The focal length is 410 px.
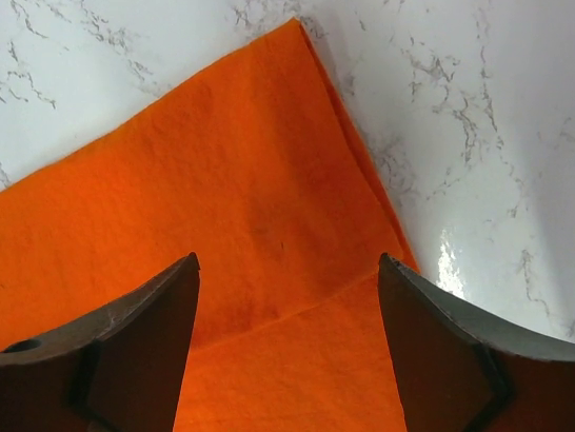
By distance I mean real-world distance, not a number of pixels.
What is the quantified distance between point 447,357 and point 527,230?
0.106 m

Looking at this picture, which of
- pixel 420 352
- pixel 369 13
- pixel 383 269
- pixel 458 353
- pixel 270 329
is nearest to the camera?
pixel 458 353

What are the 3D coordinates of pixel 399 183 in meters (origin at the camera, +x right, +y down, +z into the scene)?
(0.048, -0.014, 0.174)

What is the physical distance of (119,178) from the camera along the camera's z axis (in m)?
0.197

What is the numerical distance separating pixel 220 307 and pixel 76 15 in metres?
0.156

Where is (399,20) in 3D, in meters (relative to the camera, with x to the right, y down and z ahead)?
(0.046, -0.080, 0.166)

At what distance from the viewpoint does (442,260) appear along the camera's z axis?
17.4 centimetres

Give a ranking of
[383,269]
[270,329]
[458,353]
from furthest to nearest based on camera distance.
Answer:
[270,329]
[383,269]
[458,353]

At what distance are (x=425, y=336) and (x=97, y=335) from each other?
0.239ft

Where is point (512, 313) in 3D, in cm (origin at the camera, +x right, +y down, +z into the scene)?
(9.4, 4.1, 17.1)

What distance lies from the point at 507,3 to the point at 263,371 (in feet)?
0.620

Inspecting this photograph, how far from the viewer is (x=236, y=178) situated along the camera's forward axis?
0.607 ft

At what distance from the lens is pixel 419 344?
0.337 ft

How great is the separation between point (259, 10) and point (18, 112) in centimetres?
13.5

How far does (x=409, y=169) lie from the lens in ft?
0.566

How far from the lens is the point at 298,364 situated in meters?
0.193

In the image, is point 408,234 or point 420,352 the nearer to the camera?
point 420,352

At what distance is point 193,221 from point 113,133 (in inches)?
2.27

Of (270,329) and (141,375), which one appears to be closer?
(141,375)

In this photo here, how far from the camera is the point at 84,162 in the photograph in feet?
0.659

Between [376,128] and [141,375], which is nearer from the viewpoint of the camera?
[141,375]

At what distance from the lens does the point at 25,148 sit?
21.1 centimetres

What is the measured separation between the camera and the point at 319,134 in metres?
0.171
